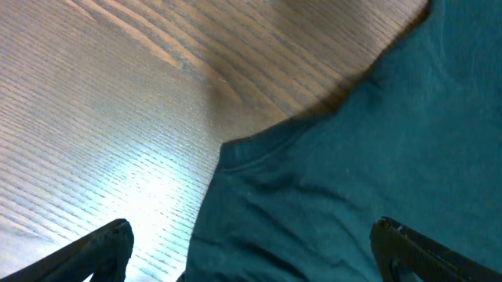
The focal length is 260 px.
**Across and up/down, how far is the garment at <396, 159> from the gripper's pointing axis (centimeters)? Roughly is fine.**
Go 14 centimeters to the right and 6 centimeters down.

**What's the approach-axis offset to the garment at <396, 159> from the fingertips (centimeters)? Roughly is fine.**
Roughly 15 centimeters ahead of the tips.

